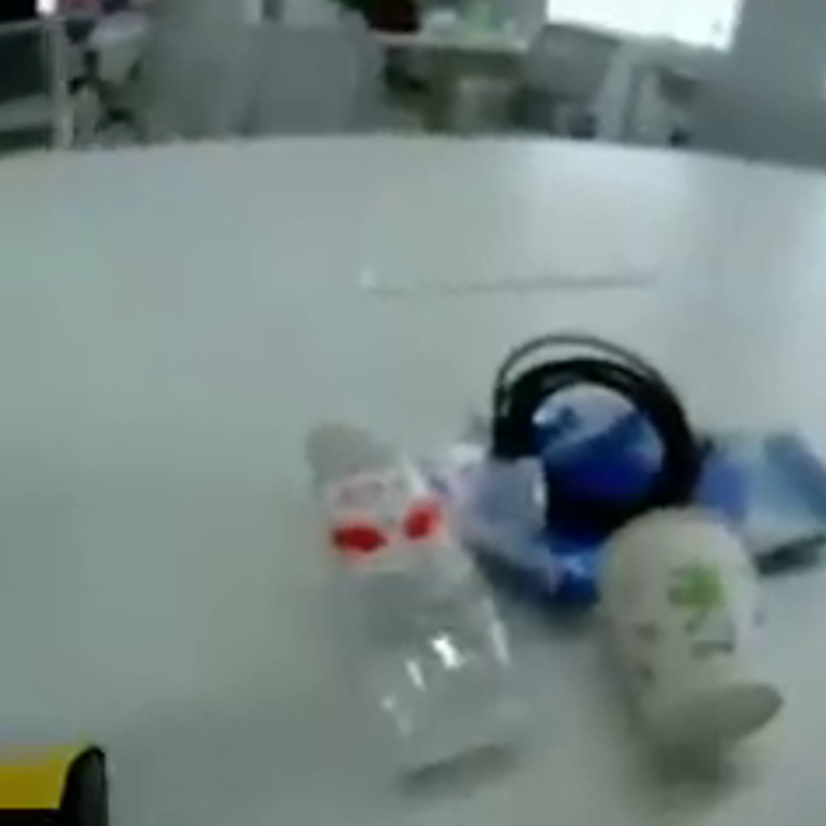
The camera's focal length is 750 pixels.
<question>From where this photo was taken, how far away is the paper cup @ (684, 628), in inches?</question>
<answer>About 10.4 in</answer>
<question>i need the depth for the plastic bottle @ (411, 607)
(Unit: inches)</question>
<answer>About 10.6 in</answer>
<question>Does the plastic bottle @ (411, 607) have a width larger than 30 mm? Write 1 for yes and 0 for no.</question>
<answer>1</answer>
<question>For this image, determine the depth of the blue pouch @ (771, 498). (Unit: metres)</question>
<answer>About 0.421 m</answer>
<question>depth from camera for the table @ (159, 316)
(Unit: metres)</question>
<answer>About 0.514 m</answer>
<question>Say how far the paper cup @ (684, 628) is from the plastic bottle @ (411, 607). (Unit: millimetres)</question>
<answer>About 101 mm</answer>
